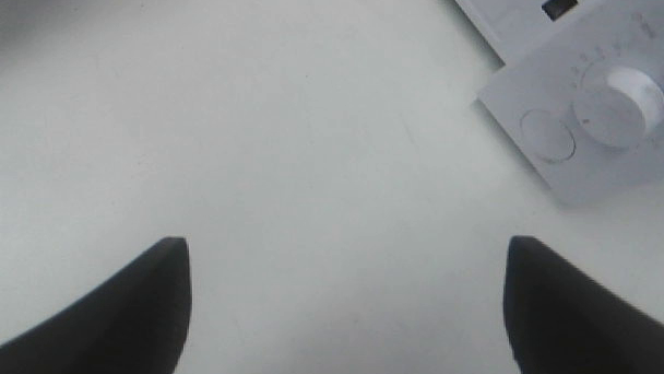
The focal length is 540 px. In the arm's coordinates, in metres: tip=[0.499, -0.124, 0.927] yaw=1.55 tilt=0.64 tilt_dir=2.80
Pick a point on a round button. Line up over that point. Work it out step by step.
Round button: pixel (549, 138)
Spot straight below the gripper: (261, 270)
Error right in the image ≈ 0.161 m
Error up in the image ≈ 0.074 m
Image right, in the arm's axes = (cos(yaw), sin(yaw)) = (cos(1.55), sin(1.55)) = (0.021, 1.000)
Image up, in the arm's axes = (-sin(yaw), cos(yaw)) = (-1.000, 0.021)
Move = error right · image right + error up · image up = 0.161 · (0.021, 1.000) + 0.074 · (-1.000, 0.021) = (-0.071, 0.163) m
Target = tip + move = (0.499, -0.124) + (-0.071, 0.163) = (0.428, 0.039) m
Distance to move = √((-0.071)² + 0.163²) = 0.178 m
Already lined up (within 0.02 m)? 0.178 ≥ 0.02, so no
